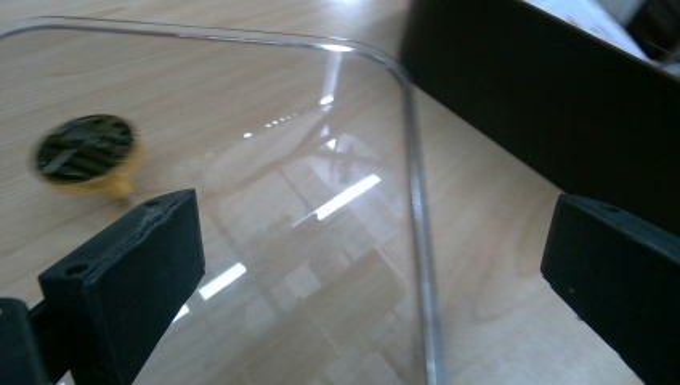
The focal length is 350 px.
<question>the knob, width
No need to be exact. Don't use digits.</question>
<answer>three centimetres</answer>
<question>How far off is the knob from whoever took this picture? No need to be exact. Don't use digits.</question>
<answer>twelve centimetres</answer>
